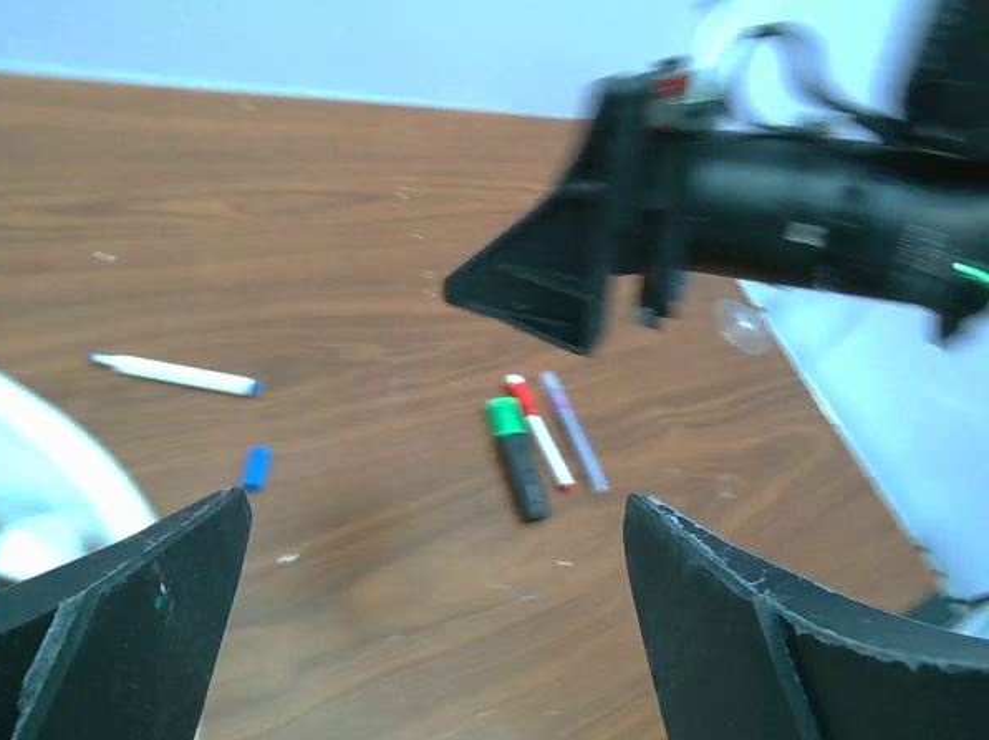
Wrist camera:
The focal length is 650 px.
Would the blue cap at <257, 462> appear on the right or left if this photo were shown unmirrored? left
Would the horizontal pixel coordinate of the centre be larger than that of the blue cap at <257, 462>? yes
